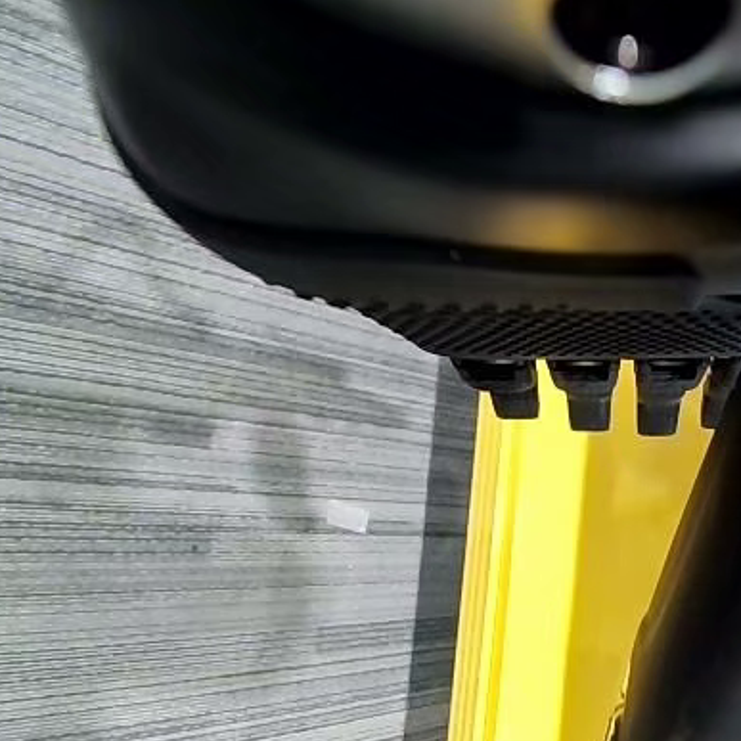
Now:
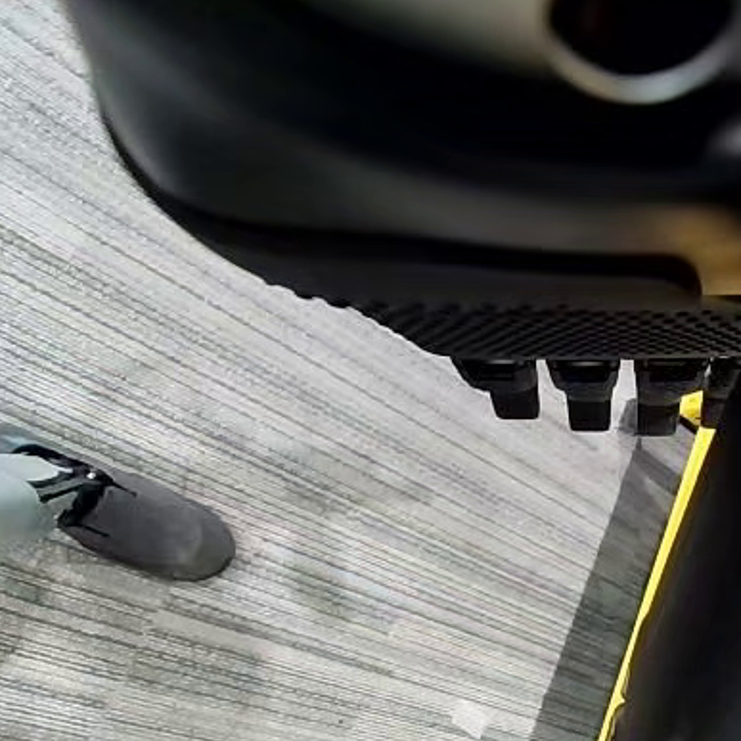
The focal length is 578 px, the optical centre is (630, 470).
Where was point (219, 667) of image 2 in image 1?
[9, 525]
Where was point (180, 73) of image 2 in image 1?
on the gripper
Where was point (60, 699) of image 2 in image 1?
out of view
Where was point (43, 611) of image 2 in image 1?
out of view
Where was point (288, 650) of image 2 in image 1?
[87, 491]
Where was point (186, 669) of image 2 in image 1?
out of view
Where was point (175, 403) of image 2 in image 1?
out of view
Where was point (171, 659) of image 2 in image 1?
out of view
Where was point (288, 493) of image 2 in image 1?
out of view
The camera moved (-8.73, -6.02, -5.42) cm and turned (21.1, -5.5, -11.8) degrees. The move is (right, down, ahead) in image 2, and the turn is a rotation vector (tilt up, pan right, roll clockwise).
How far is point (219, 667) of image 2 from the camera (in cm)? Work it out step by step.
Same point in image 1: (9, 525)
Lens distortion: too large to triangulate
Depth ≈ 50.4 cm
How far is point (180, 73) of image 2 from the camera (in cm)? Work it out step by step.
Same point in image 1: it moves with the camera, so can't triangulate
Depth ≈ 4.4 cm
